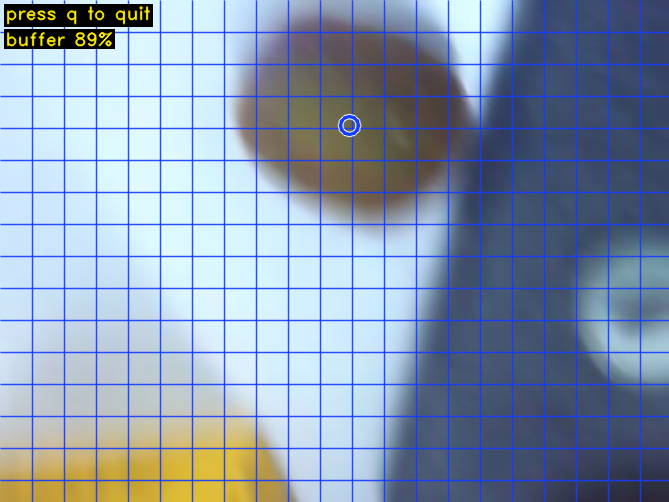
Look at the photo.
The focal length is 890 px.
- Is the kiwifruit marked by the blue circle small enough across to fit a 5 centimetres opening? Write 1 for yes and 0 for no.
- 0
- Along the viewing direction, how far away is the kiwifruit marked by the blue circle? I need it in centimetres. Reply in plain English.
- About 25.5 centimetres.
